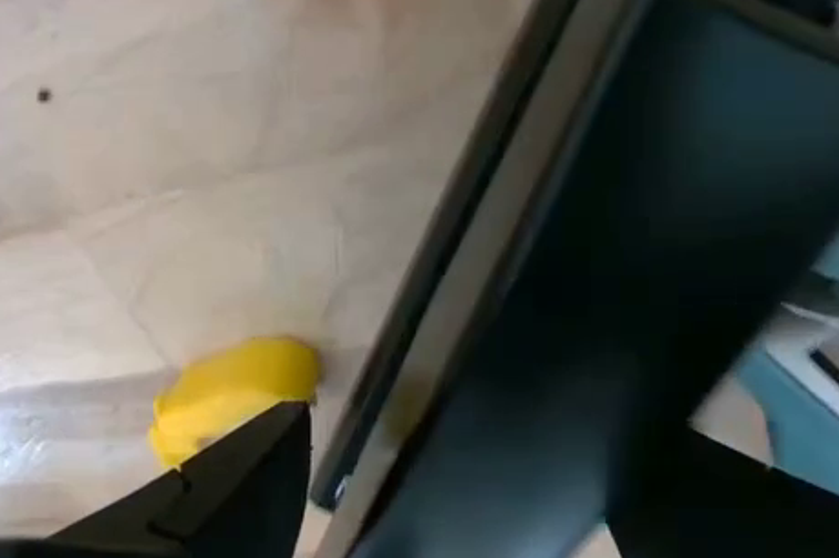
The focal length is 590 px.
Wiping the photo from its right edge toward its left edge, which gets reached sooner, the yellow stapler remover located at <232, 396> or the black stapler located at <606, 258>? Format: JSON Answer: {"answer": "the black stapler"}
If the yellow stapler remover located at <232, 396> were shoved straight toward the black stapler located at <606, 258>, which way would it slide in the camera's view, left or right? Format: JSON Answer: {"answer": "right"}
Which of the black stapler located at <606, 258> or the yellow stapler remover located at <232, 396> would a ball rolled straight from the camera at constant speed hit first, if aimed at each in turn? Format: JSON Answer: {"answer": "the black stapler"}
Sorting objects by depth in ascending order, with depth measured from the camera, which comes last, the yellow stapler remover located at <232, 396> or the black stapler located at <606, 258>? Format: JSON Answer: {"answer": "the yellow stapler remover"}
